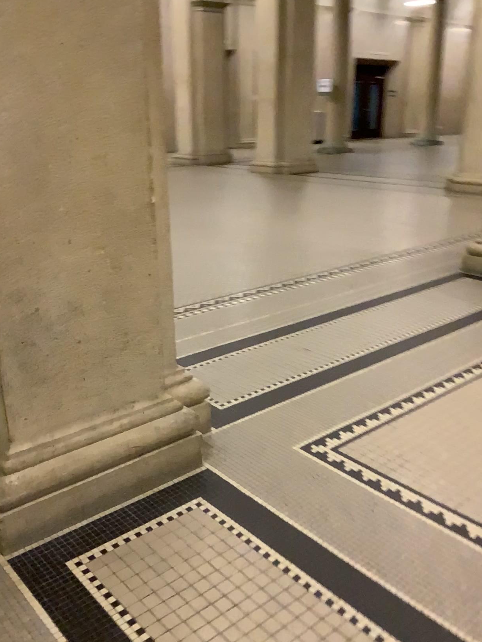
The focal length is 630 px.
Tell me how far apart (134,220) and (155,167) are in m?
0.18

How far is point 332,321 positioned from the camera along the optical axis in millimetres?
3754

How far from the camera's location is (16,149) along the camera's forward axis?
5.27 ft

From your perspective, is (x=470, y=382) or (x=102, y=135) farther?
(x=470, y=382)

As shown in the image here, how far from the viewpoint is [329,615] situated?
1.57 meters

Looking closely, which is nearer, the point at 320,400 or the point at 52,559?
the point at 52,559

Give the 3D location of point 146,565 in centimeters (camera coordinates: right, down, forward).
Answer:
(-26, 68, 173)

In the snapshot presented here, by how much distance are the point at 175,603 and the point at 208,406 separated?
108 cm

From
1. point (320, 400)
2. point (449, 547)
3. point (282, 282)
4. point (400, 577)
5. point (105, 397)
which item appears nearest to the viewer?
point (400, 577)

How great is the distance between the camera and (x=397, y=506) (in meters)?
2.01

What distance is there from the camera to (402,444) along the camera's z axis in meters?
2.39

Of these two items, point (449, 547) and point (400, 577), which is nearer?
point (400, 577)

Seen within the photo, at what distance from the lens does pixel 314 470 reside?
220cm

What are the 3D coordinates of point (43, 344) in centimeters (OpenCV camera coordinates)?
(-57, 7, 180)

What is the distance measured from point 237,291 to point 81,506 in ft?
8.23

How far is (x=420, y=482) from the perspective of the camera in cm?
214

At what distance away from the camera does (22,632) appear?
4.94ft

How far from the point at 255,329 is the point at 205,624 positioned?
85.5 inches

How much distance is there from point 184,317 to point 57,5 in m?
2.30

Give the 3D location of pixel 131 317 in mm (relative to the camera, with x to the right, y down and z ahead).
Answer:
(-344, -10, 1975)

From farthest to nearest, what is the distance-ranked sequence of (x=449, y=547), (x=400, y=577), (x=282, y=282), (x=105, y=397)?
(x=282, y=282) → (x=105, y=397) → (x=449, y=547) → (x=400, y=577)

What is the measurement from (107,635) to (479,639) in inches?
35.1

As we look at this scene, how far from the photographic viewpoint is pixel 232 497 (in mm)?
2051
